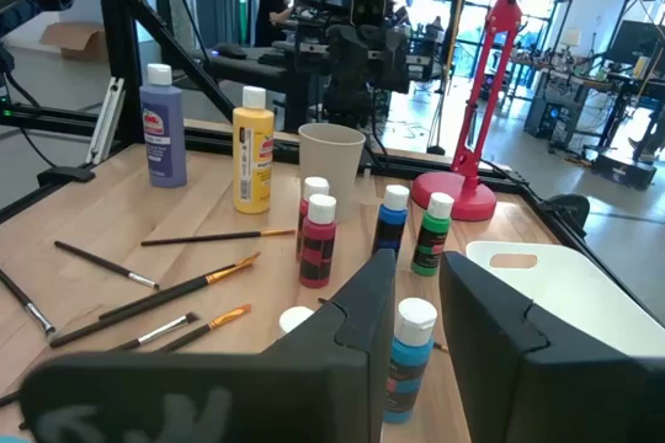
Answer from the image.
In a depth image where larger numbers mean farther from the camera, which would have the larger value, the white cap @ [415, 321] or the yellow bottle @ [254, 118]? The yellow bottle.
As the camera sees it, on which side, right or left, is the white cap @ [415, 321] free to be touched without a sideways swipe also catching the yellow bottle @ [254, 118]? Right.
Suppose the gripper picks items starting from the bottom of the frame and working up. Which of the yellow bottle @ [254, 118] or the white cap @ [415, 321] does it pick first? The white cap.
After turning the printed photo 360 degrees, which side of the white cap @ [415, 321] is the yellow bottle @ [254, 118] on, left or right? Left.
